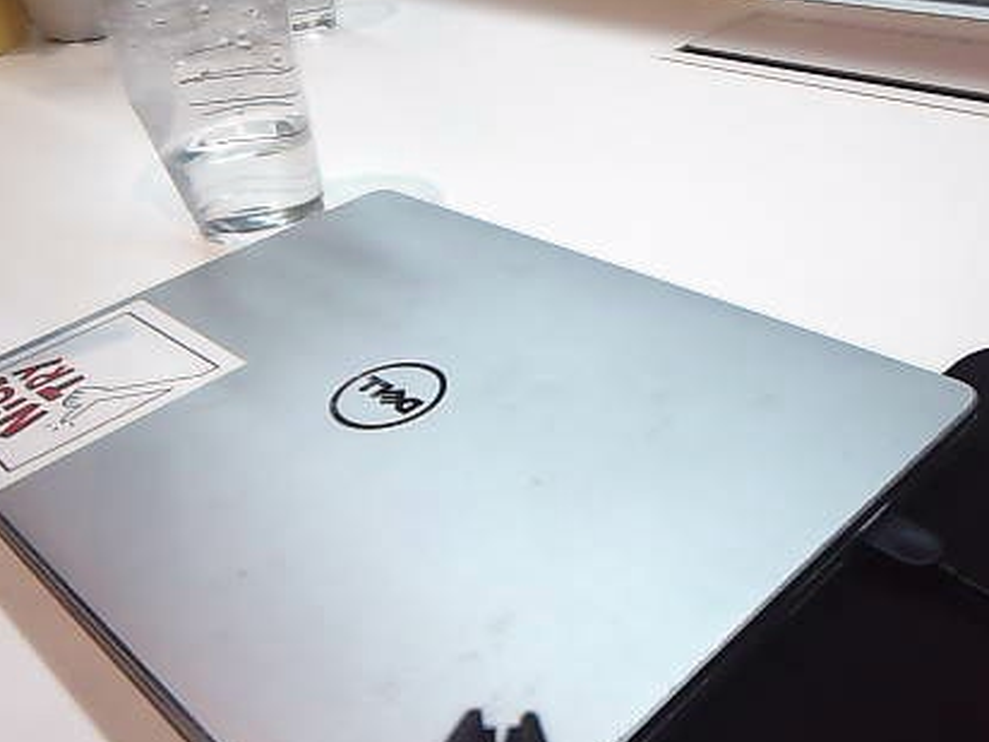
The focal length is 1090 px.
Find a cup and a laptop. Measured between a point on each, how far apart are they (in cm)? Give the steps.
Cup: at (195, 18), depth: about 49.2 cm
Laptop: at (409, 467), depth: about 33.8 cm
Difference across the image: about 22.1 cm
Depth difference = 49.2 - 33.8 = 15.4 cm
Distance = sqrt(difference across the image^2 + depth difference^2) = sqrt(22.1^2 + 15.4^2) = 26.9 cm
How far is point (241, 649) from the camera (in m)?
0.281
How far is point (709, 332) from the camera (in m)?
0.387
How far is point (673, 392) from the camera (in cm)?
35.6
